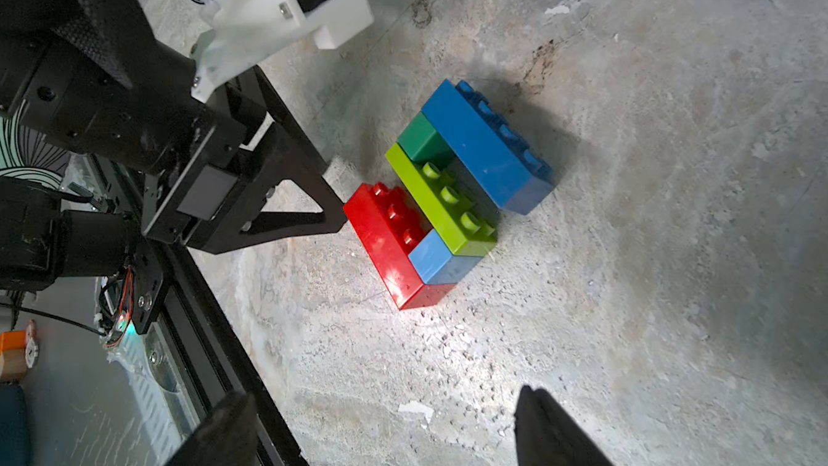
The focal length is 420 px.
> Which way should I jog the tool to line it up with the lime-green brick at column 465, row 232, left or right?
Right.
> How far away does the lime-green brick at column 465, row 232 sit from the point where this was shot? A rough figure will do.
18 centimetres.
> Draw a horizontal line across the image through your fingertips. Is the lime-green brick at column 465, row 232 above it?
Yes.
